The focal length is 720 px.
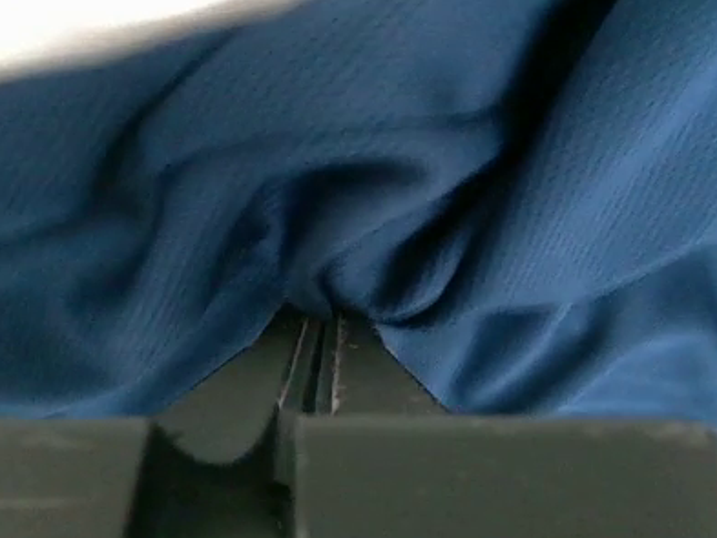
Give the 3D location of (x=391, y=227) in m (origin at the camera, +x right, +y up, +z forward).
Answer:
(0.006, 0.008, 0.126)

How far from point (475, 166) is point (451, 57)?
0.020m

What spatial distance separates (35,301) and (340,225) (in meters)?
0.055

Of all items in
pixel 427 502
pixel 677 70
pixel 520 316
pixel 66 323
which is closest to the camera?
pixel 427 502

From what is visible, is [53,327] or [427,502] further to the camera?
[53,327]

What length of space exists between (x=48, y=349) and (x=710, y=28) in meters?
0.121

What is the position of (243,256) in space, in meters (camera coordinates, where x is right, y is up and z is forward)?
(-0.020, 0.002, 0.125)

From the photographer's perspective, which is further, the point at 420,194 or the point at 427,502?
the point at 420,194

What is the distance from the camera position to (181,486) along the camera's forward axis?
44 millimetres

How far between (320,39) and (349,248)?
37mm

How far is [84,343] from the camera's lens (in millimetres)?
128

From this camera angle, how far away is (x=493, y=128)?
12.0cm

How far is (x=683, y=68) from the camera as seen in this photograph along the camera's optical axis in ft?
0.349

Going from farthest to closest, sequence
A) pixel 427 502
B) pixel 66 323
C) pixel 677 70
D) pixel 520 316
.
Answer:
pixel 520 316 > pixel 66 323 > pixel 677 70 > pixel 427 502

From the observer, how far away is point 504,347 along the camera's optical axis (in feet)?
0.554

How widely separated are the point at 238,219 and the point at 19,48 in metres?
0.042

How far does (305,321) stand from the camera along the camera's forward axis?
0.394ft

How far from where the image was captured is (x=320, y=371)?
99mm

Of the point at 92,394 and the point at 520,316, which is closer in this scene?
the point at 92,394

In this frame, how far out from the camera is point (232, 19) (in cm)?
9.9

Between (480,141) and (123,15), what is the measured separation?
0.060 m

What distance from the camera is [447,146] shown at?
0.117 meters

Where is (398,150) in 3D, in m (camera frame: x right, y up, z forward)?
(0.006, 0.019, 0.113)
